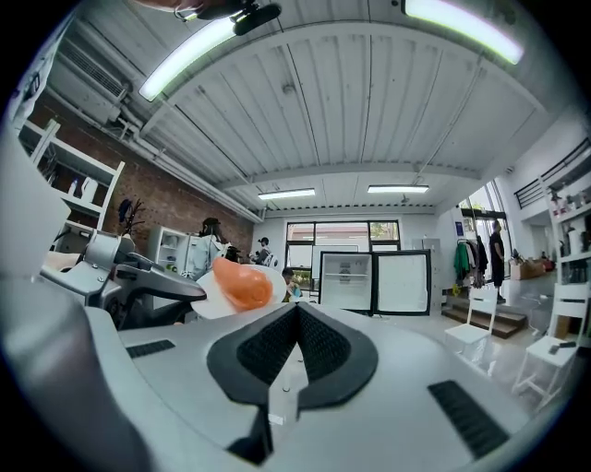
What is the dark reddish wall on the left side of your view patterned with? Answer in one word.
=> Bricks
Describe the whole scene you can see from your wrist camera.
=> I see a wide fisheye view of a bright, high-ceilinged indoor room, with my own dark gripper fingers in the foreground and an orange object just beyond them to the left. Further back there is an open white fridge with dark edges in front of the windows, with white chairs and hanging clothes to the right. A few people are around the room, and there are shelves on both sides.
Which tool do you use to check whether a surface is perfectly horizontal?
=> A spirit level
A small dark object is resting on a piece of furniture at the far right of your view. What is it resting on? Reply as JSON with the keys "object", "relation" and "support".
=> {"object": "small dark object", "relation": "on", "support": "white chair"}
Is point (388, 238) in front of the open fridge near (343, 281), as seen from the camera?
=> no
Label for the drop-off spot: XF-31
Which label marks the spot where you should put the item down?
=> The item should go to the spot labelled XF-31.
